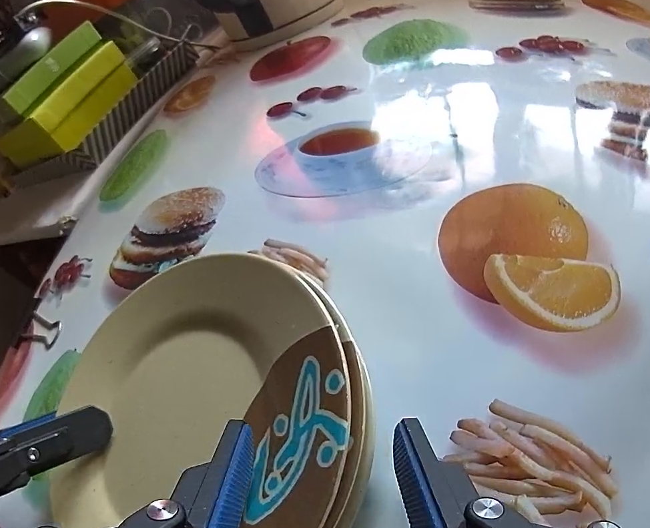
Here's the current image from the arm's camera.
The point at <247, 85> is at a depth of 35.5 cm.
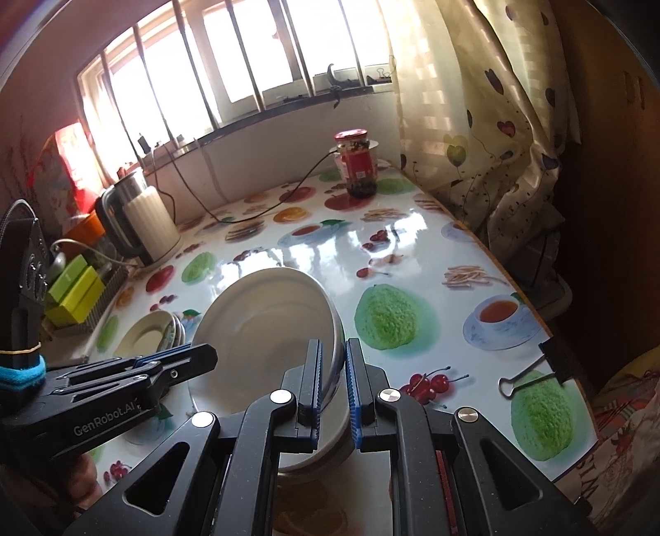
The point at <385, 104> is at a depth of 56.4 cm.
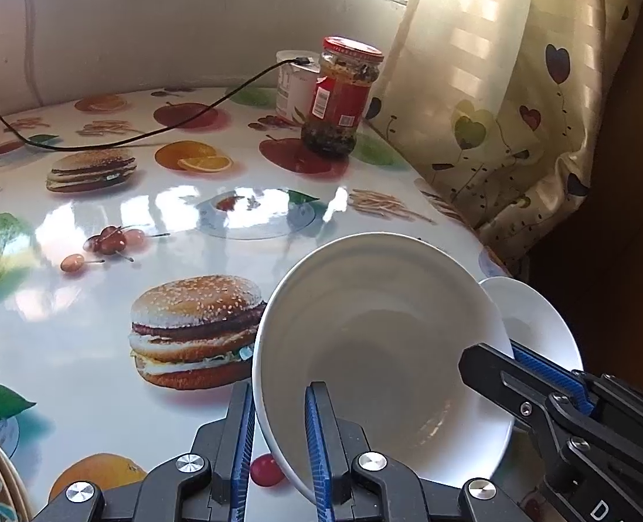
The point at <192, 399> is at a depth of 18.1 cm.
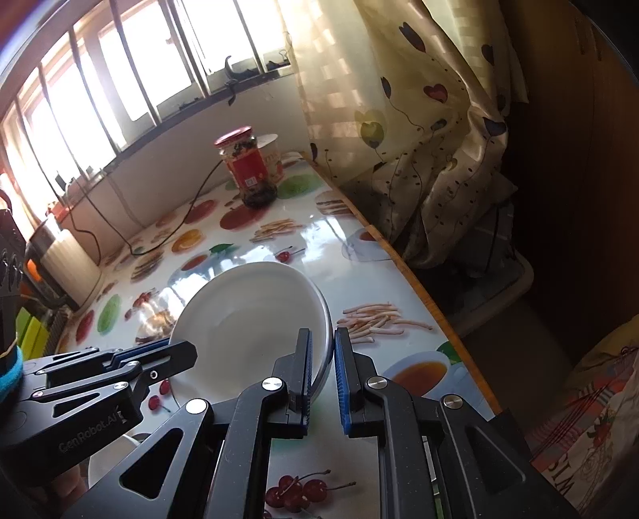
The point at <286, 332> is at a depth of 15.1 cm.
